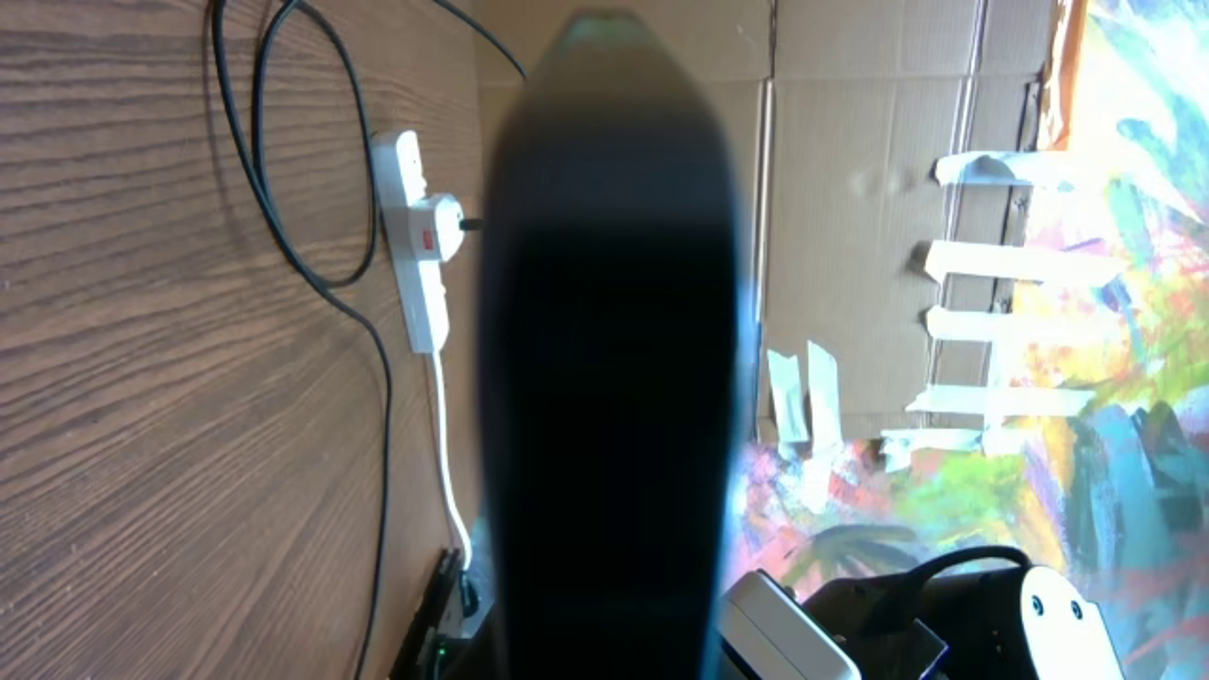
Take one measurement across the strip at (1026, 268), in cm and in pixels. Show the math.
True size ~ 32.1 cm
Opposite edges: (926, 260), (1113, 275)
Size in pixels = sqrt((1113 - 926)**2 + (275 - 260)**2) = 188 px
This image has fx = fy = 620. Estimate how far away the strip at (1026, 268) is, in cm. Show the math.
Distance = focal length * true size / size in pixels = 620 * 32.1 / 188 = 105.9 cm
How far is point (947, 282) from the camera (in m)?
1.021
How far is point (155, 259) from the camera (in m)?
0.262
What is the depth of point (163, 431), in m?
0.264
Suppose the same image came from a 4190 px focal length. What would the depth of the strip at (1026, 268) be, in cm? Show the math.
Distance = focal length * true size / size in pixels = 4190 * 32.1 / 188 = 715.4 cm
